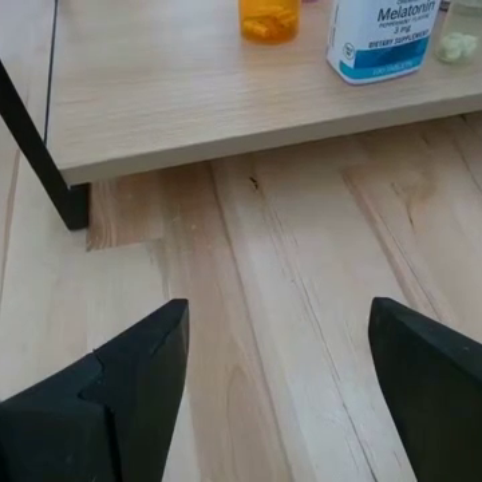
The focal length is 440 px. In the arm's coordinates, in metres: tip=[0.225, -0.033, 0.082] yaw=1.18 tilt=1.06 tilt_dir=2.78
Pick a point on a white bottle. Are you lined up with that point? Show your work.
White bottle: at (379, 34)
Going straight down, the gripper lands at: (285, 433)
Offset right in the image ≈ 0.056 m
Offset up in the image ≈ 0.165 m
Image right, in the arm's axes = (cos(yaw), sin(yaw)) = (cos(1.18), sin(1.18)) = (0.381, 0.925)
Image up, in the arm's axes = (-sin(yaw), cos(yaw)) = (-0.925, 0.381)
Move = offset right · image right + offset up · image up = 0.056 · (0.381, 0.925) + 0.165 · (-0.925, 0.381) = (-0.131, 0.115) m
Target = tip + move = (0.225, -0.033) + (-0.131, 0.115) = (0.094, 0.082) m
Distance to move = √((-0.131)² + 0.115²) = 0.174 m
Lined up (within 0.02 m)? 0.174 ≥ 0.02, so no
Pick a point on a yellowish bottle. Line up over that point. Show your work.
Yellowish bottle: at (276, 20)
Going straight down, the gripper lands at: (285, 433)
Offset right in the image ≈ 0.006 m, after correcting for the viewing angle (in raw pixels, the point is left of the landing spot)
Offset up in the image ≈ 0.221 m
Image right, in the arm's axes = (cos(yaw), sin(yaw)) = (cos(1.18), sin(1.18)) = (0.381, 0.925)
Image up, in the arm's axes = (-sin(yaw), cos(yaw)) = (-0.925, 0.381)
Move = offset right · image right + offset up · image up = 0.006 · (0.381, 0.925) + 0.221 · (-0.925, 0.381) = (-0.202, 0.090) m
Target = tip + move = (0.225, -0.033) + (-0.202, 0.090) = (0.023, 0.057) m
Distance to move = √((-0.202)² + 0.090²) = 0.221 m
Already lined up (within 0.02 m)? 0.221 ≥ 0.02, so no
